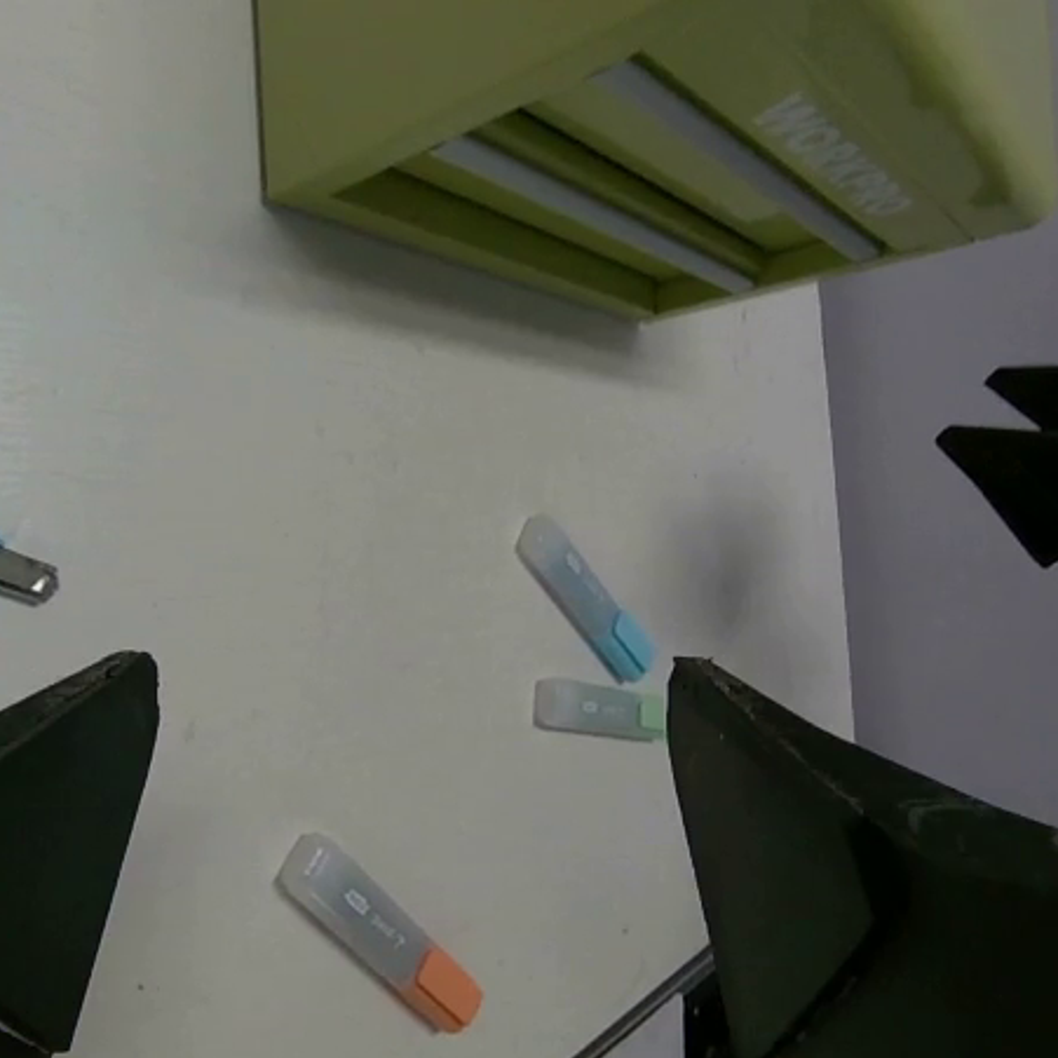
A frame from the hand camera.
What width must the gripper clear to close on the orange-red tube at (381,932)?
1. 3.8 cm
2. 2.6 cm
2
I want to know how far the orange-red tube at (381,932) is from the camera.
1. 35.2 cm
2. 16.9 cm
1
